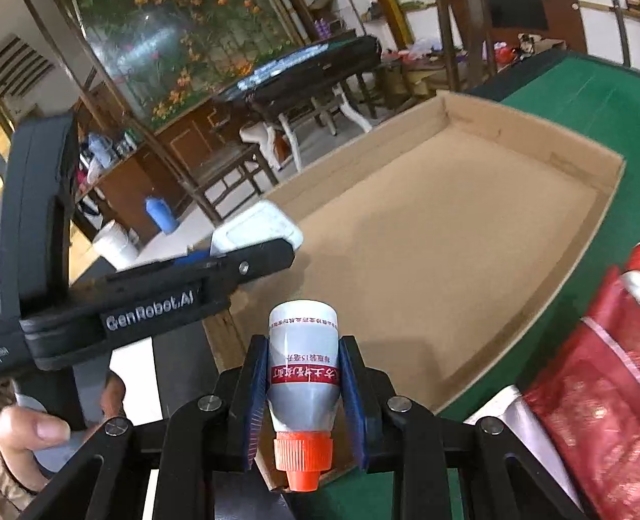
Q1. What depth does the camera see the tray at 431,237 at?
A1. 8.1 inches.

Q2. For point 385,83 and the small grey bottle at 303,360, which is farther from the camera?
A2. Point 385,83 is farther.

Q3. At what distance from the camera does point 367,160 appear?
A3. It's roughly 10.4 inches from the lens.

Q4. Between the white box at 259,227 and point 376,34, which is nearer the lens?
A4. The white box at 259,227, it seems.

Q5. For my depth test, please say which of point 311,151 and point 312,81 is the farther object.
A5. Point 311,151 is further.

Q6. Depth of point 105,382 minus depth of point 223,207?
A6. Looks like -77.0 inches.

